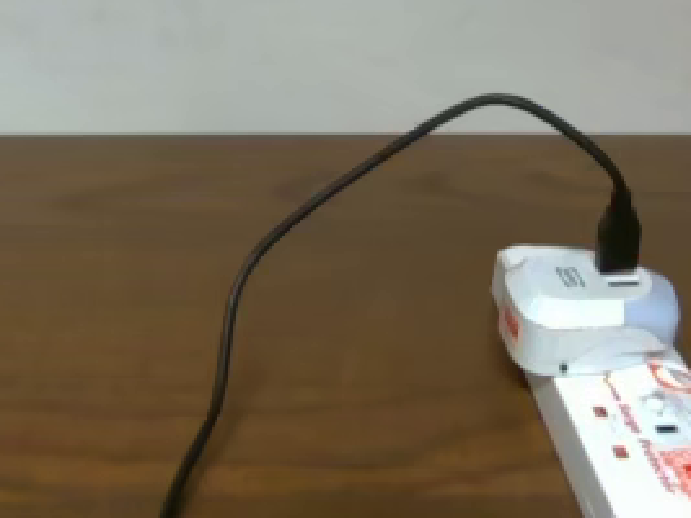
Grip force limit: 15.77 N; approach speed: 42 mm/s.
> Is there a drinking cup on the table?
No, there isn't.
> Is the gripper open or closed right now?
No gripper can be seen in this photo, so I can't tell.
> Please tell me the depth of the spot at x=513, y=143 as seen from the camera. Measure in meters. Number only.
0.603
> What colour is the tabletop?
The tabletop is brown.
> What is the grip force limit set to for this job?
15.77 N
